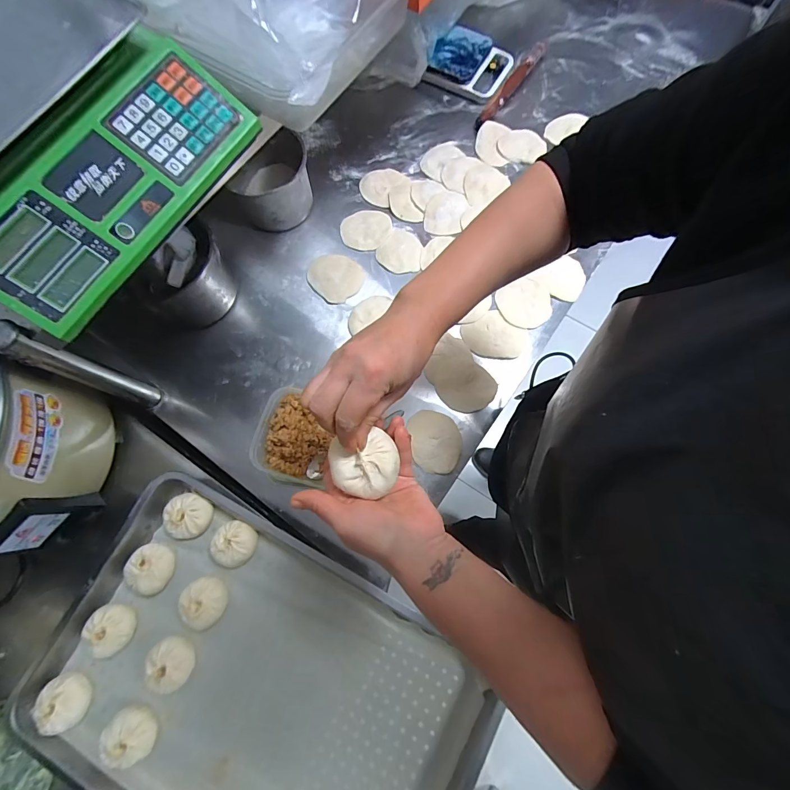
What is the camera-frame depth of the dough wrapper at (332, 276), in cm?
71.8
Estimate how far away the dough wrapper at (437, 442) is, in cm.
61.7
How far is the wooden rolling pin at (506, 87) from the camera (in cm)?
81.5
